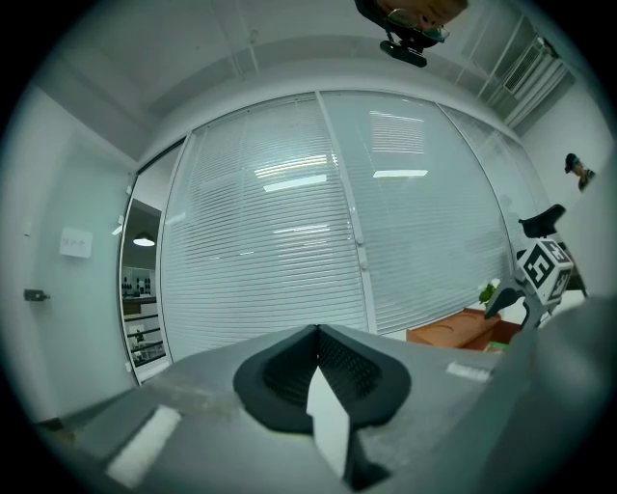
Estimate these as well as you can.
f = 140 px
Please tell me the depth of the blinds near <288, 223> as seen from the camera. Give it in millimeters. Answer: 606
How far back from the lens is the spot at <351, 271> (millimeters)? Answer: 545
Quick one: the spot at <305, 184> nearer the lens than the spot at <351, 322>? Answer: no
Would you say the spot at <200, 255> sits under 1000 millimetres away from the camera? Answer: yes
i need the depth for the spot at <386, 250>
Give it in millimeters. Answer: 547
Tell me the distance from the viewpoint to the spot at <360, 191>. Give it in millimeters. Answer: 600
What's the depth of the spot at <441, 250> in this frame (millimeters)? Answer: 521
